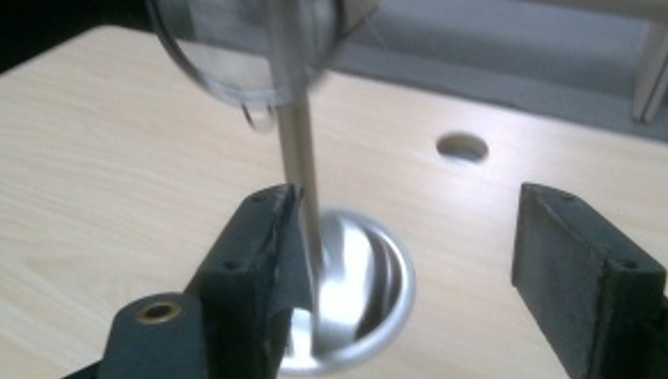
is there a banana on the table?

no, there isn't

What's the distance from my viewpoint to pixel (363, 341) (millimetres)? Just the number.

321

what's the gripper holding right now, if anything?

it isn't gripping anything, the jaws are wide open.

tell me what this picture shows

a blurry close-up of two dark gripper jaws over a light wood-grain table, with a shiny round metal bowl, an upright metal rod, a round rimmed object at the top and a hole in the tabletop.

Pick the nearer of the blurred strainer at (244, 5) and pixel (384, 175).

blurred strainer at (244, 5)

